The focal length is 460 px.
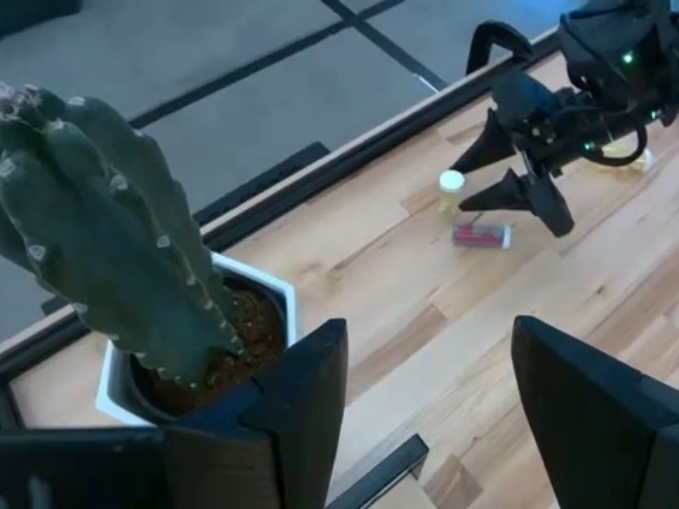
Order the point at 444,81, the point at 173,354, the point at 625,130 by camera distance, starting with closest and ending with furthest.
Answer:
the point at 173,354 → the point at 625,130 → the point at 444,81

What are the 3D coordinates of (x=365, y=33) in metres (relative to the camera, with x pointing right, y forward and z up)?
(0.124, 2.104, 1.016)

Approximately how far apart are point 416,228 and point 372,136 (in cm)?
14.6

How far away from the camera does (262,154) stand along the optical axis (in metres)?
1.766

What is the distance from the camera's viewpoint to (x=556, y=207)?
1.250 feet

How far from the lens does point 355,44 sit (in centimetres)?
206.5

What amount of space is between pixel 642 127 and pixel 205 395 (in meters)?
0.419

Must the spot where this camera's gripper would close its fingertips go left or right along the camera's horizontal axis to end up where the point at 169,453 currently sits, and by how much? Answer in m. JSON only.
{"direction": "left", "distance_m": 0.035}

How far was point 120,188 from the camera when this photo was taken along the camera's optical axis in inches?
5.94

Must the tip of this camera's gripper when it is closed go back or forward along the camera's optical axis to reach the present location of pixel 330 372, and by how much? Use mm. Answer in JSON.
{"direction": "back", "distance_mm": 24}

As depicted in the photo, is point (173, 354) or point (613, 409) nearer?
point (613, 409)

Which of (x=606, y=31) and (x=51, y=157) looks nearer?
(x=51, y=157)

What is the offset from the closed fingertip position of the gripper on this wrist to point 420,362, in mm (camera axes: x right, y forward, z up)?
(59, 337, -86)

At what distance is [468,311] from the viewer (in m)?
0.467

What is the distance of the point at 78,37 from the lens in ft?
7.428

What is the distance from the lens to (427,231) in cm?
52.5

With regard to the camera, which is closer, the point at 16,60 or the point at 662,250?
the point at 662,250

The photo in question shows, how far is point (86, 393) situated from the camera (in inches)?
18.36

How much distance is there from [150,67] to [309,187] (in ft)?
6.160

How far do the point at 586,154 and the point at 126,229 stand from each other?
1.303ft

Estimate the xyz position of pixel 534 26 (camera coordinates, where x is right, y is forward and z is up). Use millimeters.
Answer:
(900, 2034, 1059)

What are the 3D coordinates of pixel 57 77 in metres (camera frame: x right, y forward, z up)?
(-1.213, 2.116, 0.769)

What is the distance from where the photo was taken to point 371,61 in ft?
6.550

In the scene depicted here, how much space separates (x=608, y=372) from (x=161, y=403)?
1.003ft

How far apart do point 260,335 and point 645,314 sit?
0.389 m

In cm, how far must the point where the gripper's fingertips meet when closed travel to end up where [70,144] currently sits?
11.8

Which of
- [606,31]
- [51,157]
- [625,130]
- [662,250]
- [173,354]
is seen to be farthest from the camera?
[662,250]
